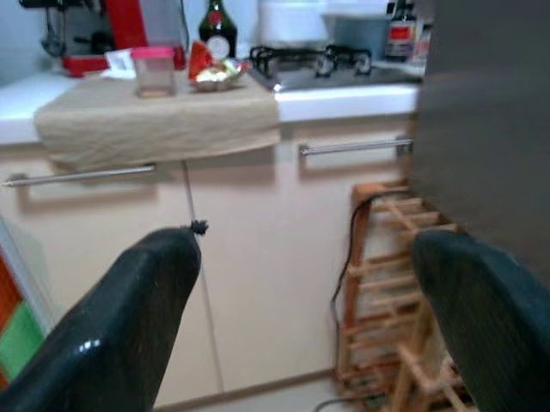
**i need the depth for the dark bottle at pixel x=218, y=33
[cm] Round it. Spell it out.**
eighty-eight centimetres

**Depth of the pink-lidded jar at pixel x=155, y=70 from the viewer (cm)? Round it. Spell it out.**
fifty-four centimetres

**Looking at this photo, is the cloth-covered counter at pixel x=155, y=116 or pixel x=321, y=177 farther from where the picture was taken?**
pixel x=321, y=177

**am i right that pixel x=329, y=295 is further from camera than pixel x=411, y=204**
yes

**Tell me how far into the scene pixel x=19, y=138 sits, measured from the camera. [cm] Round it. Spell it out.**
forty-nine centimetres

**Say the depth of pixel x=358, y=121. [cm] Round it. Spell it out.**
fifty-nine centimetres

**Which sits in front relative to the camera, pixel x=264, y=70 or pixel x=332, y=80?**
pixel x=332, y=80

